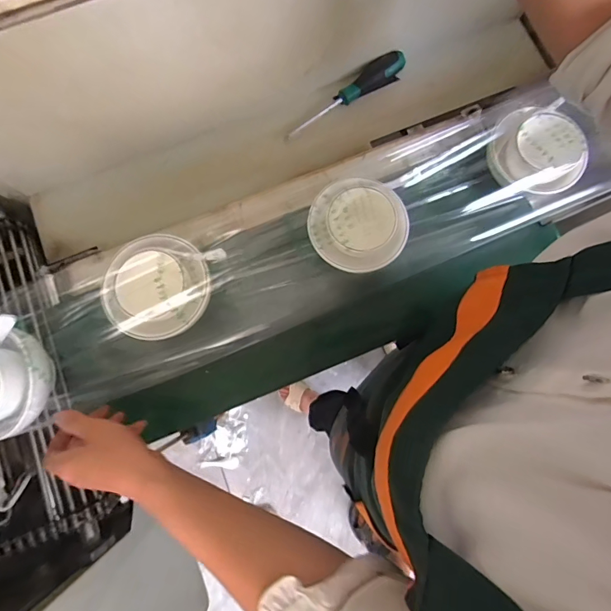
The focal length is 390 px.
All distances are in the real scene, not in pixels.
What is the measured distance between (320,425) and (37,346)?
85.6 centimetres

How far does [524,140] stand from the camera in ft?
1.40

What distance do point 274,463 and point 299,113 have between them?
1.07 meters

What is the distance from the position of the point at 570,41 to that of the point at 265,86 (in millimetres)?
361

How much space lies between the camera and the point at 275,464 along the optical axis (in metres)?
1.28

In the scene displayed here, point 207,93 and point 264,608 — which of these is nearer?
point 264,608

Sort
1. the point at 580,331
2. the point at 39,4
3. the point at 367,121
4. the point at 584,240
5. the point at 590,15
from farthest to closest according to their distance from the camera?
the point at 367,121 > the point at 39,4 > the point at 590,15 > the point at 584,240 > the point at 580,331

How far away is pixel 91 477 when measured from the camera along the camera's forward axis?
0.35 meters

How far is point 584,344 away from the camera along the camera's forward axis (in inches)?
8.59

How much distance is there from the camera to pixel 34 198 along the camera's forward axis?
1.848 feet

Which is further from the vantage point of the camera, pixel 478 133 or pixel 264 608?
pixel 478 133

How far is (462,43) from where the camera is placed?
0.54 m

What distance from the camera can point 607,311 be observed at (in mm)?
218

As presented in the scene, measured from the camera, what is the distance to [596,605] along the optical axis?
0.13m

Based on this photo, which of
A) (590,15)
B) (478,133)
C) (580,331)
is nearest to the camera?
(580,331)

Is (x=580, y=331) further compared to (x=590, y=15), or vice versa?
(x=590, y=15)

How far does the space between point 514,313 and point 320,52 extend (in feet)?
1.47

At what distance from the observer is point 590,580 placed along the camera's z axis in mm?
132

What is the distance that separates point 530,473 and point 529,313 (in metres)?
0.12

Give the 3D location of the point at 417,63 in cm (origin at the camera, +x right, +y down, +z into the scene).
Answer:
(16.3, -35.3, 54.7)

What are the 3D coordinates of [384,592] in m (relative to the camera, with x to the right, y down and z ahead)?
(0.055, 0.198, 0.278)

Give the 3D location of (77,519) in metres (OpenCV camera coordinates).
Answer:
(-0.253, 0.237, 0.456)

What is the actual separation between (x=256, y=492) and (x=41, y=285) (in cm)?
96.9
